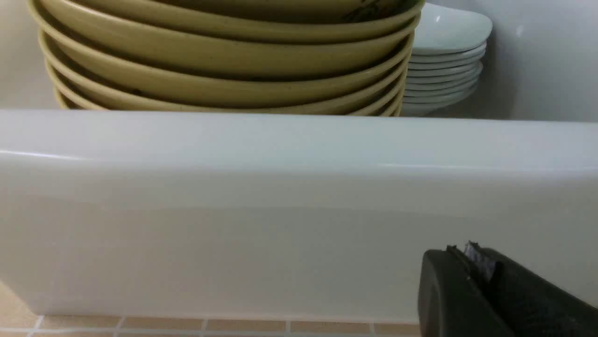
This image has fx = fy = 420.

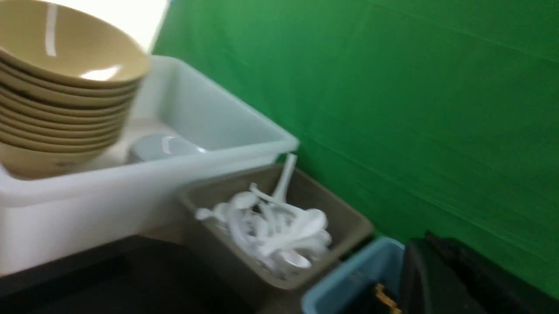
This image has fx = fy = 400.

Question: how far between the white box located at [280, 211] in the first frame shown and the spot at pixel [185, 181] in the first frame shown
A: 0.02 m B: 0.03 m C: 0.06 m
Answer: B

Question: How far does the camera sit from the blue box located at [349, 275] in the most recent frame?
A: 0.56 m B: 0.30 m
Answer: A

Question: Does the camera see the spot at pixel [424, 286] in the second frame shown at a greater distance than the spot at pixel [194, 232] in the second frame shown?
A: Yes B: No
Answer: B

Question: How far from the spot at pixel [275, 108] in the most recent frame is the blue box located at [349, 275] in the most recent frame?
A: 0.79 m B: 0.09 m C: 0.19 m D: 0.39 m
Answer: D

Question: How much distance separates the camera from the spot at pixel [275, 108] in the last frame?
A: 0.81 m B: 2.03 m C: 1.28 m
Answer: A

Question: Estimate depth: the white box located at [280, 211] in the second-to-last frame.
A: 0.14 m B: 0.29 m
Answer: A

